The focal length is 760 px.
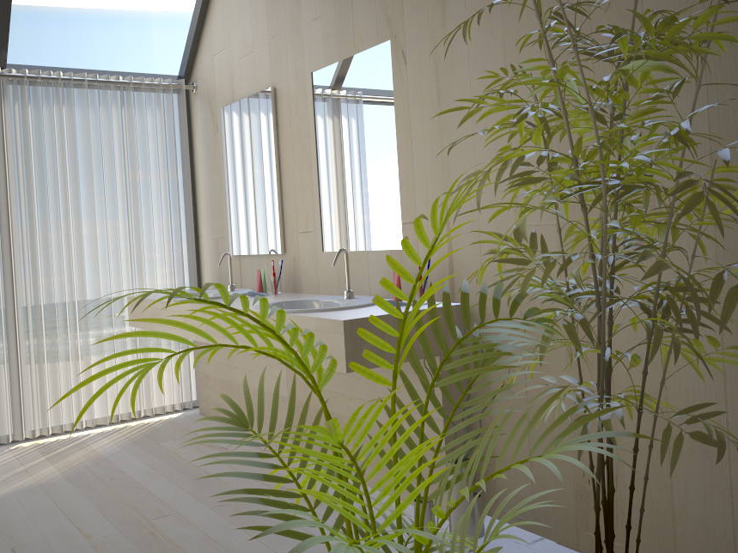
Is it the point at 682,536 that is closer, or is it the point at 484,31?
the point at 682,536

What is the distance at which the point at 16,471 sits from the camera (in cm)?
381

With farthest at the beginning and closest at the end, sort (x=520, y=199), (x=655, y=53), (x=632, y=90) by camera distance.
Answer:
(x=520, y=199) > (x=632, y=90) > (x=655, y=53)

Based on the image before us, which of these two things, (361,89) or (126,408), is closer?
(361,89)

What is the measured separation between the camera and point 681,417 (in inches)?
83.0

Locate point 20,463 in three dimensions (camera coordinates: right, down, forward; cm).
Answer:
(-177, 95, 396)

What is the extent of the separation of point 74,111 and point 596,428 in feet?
11.4

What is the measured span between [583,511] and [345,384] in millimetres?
1207

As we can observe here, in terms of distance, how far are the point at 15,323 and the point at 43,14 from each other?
11323 millimetres

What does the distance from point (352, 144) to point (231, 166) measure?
1.25 metres

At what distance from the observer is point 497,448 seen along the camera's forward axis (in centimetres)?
275

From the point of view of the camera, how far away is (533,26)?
7.94 feet

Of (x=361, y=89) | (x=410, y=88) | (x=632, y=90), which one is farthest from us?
(x=361, y=89)

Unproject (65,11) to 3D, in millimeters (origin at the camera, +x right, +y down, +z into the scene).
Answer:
(-5542, -4843, 13757)

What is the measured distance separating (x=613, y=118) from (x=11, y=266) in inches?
146

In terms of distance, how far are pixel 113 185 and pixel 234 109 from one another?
890mm

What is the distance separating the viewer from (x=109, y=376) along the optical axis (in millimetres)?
4576

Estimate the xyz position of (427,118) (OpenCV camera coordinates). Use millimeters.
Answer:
(226, -610, 2910)

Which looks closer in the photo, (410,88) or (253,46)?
(410,88)

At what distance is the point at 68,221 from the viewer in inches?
173

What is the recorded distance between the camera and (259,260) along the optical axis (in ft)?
13.9

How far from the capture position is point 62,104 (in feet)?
14.3

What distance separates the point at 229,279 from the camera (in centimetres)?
421
